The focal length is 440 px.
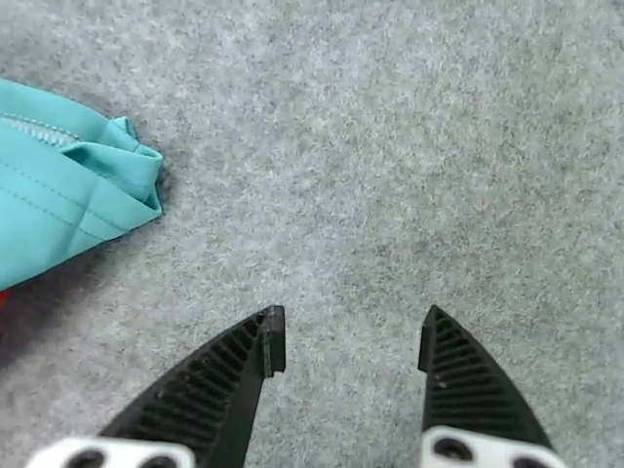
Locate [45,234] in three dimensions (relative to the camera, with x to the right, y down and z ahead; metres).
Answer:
(-0.082, 0.001, 0.142)

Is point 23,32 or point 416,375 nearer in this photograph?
point 23,32

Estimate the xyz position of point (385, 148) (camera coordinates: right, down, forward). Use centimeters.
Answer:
(3.4, -3.3, 17.7)

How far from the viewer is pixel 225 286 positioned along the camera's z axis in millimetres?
177

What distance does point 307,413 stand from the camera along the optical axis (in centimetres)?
18.7

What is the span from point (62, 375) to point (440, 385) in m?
0.149

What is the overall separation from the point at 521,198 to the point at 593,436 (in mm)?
117

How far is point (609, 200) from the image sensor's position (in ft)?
0.620

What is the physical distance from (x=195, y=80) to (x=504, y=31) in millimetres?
122

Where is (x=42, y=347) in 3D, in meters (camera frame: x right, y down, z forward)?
(-0.101, 0.046, 0.173)

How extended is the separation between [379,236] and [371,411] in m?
0.075

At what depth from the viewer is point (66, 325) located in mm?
173

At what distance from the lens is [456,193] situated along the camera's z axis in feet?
0.599

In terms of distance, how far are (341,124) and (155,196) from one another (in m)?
0.077

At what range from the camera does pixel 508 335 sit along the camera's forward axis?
192mm

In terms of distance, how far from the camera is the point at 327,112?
0.173 meters

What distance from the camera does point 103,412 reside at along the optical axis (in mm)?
178

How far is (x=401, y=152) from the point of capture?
17.8 centimetres
